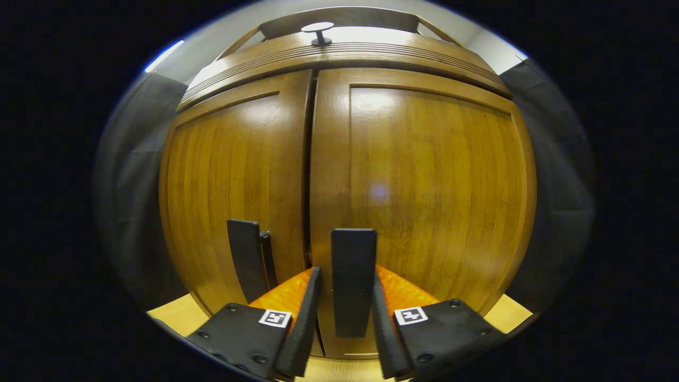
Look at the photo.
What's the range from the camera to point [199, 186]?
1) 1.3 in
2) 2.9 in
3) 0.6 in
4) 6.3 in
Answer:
4) 6.3 in
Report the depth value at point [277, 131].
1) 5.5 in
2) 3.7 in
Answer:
1) 5.5 in
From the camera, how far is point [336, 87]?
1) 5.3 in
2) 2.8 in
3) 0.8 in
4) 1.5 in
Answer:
1) 5.3 in
